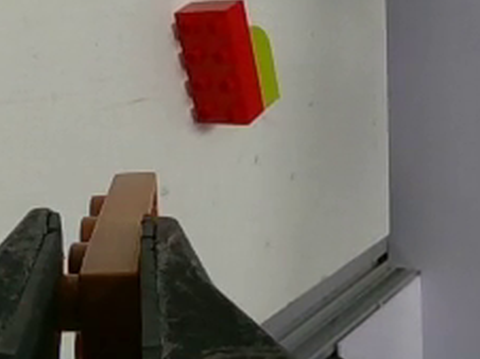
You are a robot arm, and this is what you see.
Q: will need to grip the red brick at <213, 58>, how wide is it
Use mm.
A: 37
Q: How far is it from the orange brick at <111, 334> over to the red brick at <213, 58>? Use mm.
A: 319
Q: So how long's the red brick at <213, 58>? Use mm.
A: 66
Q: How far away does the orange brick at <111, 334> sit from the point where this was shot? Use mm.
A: 124
